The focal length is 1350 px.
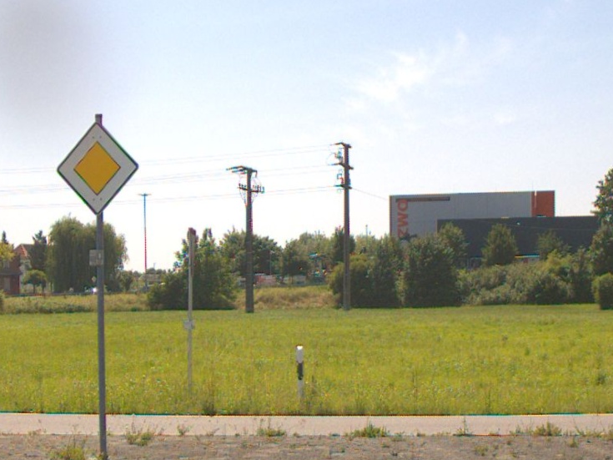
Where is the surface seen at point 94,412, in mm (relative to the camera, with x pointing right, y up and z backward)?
(-3245, -2655, -20403)

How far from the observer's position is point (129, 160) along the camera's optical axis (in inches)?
479

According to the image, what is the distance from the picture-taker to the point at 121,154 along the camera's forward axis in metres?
12.2

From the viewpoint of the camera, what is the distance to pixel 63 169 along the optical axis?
12311 millimetres

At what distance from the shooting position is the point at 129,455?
1242cm

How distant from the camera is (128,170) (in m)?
12.2

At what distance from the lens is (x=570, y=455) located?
485 inches

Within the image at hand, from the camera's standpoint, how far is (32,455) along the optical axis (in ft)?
41.0

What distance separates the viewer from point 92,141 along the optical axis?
40.3 ft

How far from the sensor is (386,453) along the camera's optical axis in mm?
12395
